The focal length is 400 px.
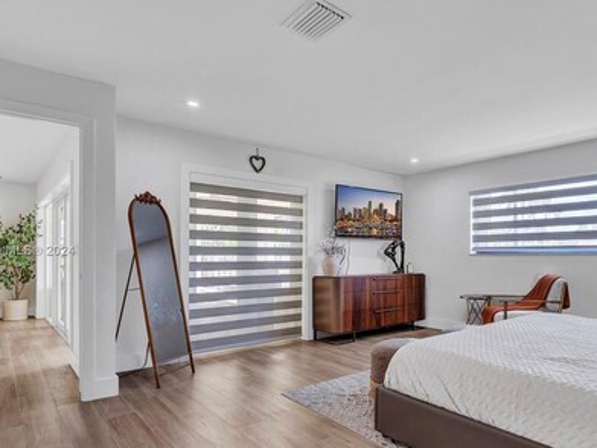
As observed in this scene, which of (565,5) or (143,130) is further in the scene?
(143,130)

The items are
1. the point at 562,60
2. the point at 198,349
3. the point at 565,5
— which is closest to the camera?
the point at 565,5

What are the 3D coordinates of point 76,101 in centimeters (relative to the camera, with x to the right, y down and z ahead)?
(-159, -89, 339)

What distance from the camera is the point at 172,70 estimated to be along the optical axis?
10.4 ft

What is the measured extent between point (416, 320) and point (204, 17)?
4.96 meters

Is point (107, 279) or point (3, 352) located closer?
point (107, 279)

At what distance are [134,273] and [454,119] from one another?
3.45 metres

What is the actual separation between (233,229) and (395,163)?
2450 millimetres

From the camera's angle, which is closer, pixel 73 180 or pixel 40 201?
pixel 73 180

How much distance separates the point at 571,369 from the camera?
1646mm

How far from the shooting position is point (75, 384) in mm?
3755

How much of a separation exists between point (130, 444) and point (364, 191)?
14.1 ft

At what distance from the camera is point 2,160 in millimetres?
6468

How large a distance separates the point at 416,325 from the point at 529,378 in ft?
14.9

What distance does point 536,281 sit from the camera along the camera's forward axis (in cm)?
429

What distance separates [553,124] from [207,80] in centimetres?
322

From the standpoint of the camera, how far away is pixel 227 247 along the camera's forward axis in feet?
16.0

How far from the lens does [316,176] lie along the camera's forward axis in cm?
554

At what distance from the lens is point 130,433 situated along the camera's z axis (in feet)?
8.71

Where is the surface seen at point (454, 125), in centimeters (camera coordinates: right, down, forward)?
(162, -100, 396)

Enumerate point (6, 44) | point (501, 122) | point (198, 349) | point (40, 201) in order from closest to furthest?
point (6, 44)
point (501, 122)
point (198, 349)
point (40, 201)

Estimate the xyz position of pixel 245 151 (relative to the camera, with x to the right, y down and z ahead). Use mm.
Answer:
(-559, -835, 4987)

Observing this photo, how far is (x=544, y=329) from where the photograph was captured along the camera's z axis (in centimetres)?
245
